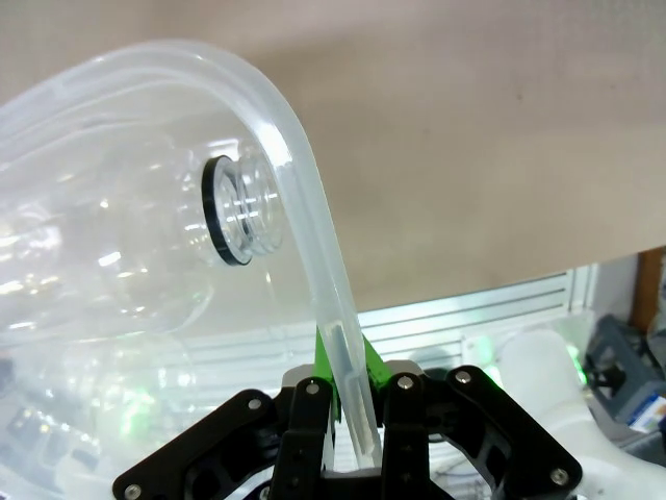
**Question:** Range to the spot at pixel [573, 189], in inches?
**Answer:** 11.8 inches

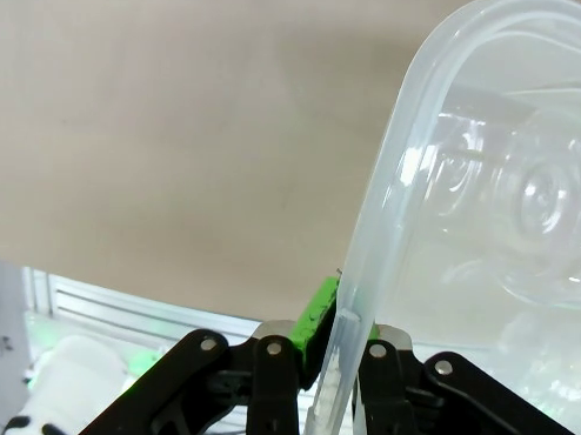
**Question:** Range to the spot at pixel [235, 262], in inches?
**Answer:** 14.4 inches

